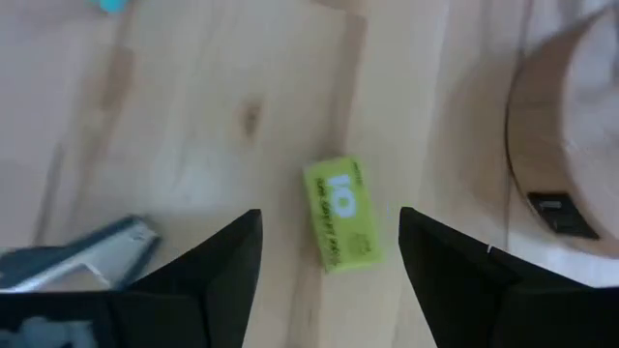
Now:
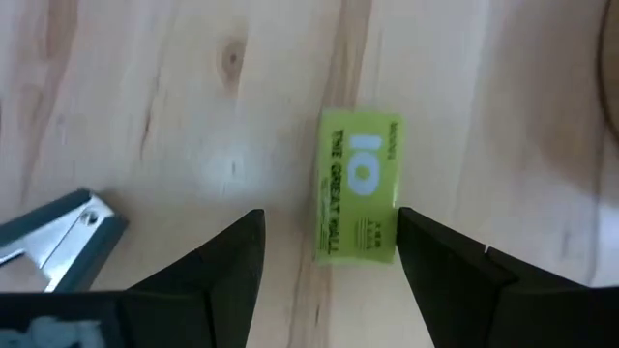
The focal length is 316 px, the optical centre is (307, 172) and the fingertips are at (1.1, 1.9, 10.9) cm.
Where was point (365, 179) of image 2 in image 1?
[346, 206]
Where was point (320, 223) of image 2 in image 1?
[322, 244]
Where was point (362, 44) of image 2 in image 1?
[348, 112]
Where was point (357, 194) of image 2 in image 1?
[344, 217]
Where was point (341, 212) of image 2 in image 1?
[336, 232]
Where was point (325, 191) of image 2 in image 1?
[320, 222]
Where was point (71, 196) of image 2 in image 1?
[120, 220]
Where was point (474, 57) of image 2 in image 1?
[426, 124]
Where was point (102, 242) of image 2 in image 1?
[143, 256]
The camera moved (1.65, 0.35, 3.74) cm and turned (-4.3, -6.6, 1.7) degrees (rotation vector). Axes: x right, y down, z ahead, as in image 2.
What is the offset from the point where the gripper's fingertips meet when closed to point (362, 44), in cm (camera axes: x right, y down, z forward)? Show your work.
In image 1: (348, 112)
Lens distortion: small
Without the rotation = (348, 112) rotated by (4.3, 6.6, -1.7) degrees = (385, 84)
Disparity in y = 84 - 44 = 40 px
Pixels from centre = 84 - 172 = -88 px
Depth = (focal length × move down - pixels from centre × move ahead) / disparity = (316 × 0.35 - (-88) × 3.74) / 40 = (110.6 - (-329.12)) / 40 = 439.72 / 40 = 11.0 cm
Right of the camera = (x - centre x) × depth / focal length = (362 - 307) × 11.0 / 316 = 1.9 cm
Down from the camera = (y - centre y) × depth / focal length = (44 - 172) × 11.0 / 316 = -4.5 cm
Offset = (right, down, depth) - fingertips = (1.9, -4.5, 11.0) - (1.1, 1.9, 10.9) = (0.8, -6.4, 0.1) cm
If I closed now, would that point be between the fingertips? no
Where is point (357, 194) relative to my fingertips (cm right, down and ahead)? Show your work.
In image 1: (344, 217)
Lens distortion: small
Without the rotation = (344, 217) rotated by (4.3, 6.6, -1.7) degrees = (382, 192)
Disparity in x = 382 - 357 = 25 px
Pixels from centre = 382 - 307 = 75 px
Depth = (focal length × move right - pixels from centre × move ahead) / disparity = (316 × 1.65 - 75 × 3.74) / 25 = (521.4 - 280.5) / 25 = 240.9 / 25 = 9.6 cm
Right of the camera = (x - centre x) × depth / focal length = (357 - 307) × 9.6 / 316 = 1.5 cm
Down from the camera = (y - centre y) × depth / focal length = (194 - 172) × 9.6 / 316 = 0.7 cm
Offset = (right, down, depth) - fingertips = (1.5, 0.7, 9.6) - (1.1, 1.9, 10.9) = (0.4, -1.2, -1.3) cm
If I closed now, would that point be between the fingertips? maybe
